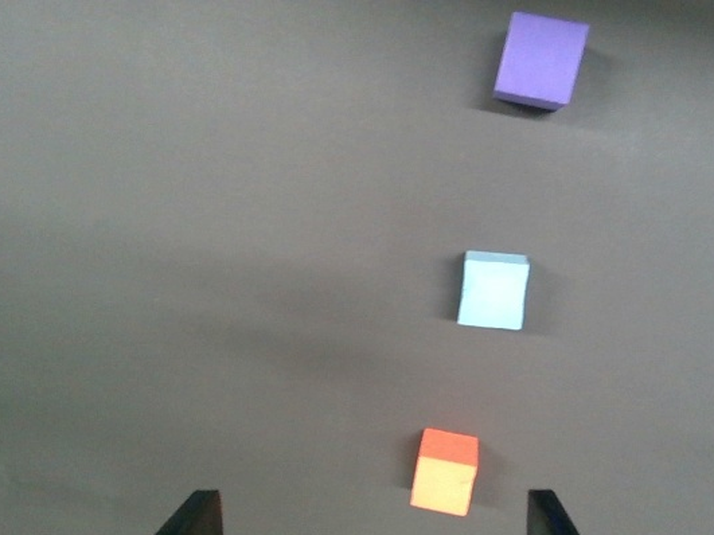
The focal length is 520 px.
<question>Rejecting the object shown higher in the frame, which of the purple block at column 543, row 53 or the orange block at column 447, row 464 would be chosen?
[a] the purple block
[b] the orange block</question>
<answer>[b] the orange block</answer>
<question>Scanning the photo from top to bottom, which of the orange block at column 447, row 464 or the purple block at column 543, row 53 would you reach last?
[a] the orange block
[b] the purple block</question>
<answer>[a] the orange block</answer>
